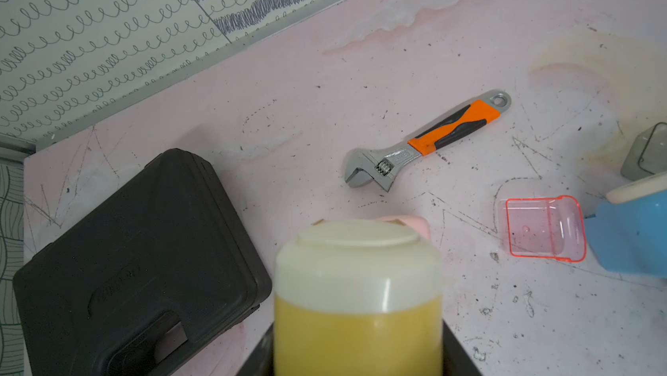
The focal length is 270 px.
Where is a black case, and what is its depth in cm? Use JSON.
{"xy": [155, 263], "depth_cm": 26.6}
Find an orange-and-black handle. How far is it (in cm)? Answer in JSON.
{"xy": [483, 109], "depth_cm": 29.6}
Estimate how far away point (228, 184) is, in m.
0.346
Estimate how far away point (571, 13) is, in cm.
31.7
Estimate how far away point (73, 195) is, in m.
0.385
